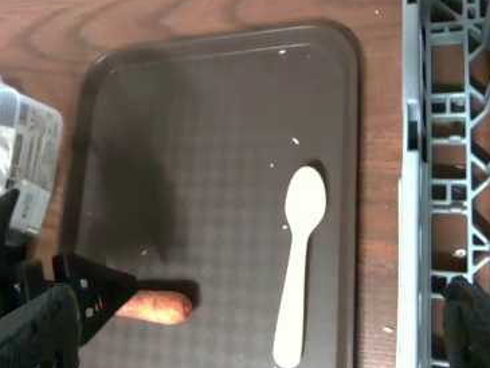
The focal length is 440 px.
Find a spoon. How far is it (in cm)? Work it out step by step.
Pixel: (305, 195)
Edge pixels: (291, 367), (308, 167)
Span in pixels = √((308 − 291)² + (367 − 167)²) = 201 px
True span ≈ 16.0 cm
Distance = focal length × true span / span in pixels = 440 × 16.0 / 201 = 35.0 cm
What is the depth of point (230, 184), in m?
0.399
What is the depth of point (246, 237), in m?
0.383
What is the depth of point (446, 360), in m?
0.299
